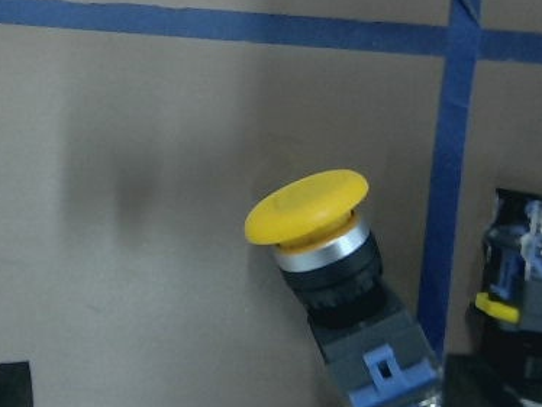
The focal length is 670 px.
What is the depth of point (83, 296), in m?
0.229
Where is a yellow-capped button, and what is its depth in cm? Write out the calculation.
Location: (306, 213)
Edge pixels: (246, 237), (367, 187)
Size in pixels = sqrt((367 - 246)^2 + (237 - 187)^2) = 131 px
Actual size ≈ 3.7 cm
Depth = focal length * actual size / size in pixels = 670 * 3.7 / 131 = 18.9 cm
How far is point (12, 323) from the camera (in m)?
0.230
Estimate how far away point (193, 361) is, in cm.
22.8
